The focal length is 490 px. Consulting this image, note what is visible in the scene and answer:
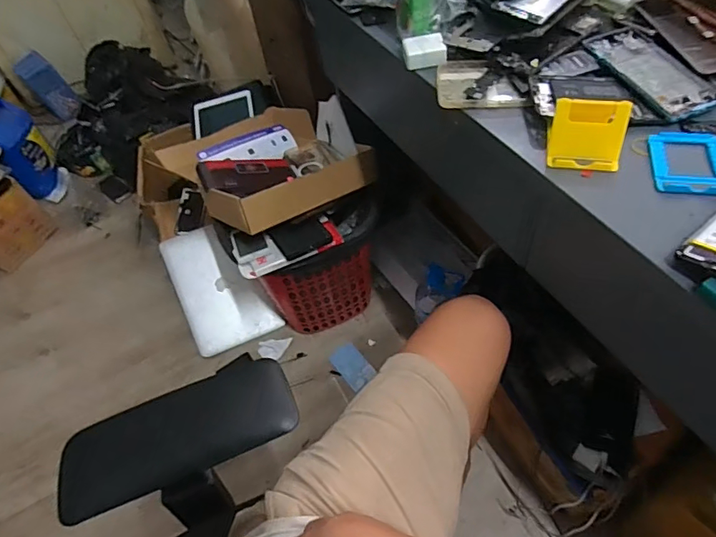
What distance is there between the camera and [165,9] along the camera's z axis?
2.390 meters

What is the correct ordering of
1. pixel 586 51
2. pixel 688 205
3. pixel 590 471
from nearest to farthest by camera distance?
pixel 688 205 < pixel 586 51 < pixel 590 471

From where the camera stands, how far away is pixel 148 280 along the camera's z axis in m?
1.362

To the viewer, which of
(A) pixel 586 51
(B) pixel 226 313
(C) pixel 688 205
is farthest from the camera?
(B) pixel 226 313

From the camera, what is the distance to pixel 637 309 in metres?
0.561

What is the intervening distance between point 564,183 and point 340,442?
1.239ft

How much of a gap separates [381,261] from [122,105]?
1.014 meters

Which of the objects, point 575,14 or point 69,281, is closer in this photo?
point 575,14

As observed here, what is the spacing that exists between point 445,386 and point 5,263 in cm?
144.1

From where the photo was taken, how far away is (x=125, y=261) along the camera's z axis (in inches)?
55.96

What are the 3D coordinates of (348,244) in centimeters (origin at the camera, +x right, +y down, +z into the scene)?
(-1.7, -4.7, 95.3)

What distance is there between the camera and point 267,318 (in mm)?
1272

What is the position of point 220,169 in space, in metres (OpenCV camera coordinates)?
(-0.268, -0.194, 0.969)

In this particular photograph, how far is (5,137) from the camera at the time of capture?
4.940 feet

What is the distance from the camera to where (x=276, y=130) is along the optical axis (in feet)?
3.575

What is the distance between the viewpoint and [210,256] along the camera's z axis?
4.194ft

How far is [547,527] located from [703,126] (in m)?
0.781

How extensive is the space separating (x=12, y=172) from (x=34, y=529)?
1.027m

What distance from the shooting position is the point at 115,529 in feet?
3.437

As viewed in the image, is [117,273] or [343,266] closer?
[343,266]

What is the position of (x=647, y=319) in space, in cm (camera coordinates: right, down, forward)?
(33.7, 5.9, 55.1)

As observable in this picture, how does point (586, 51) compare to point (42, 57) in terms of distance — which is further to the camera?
point (42, 57)

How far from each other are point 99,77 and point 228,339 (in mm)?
1130
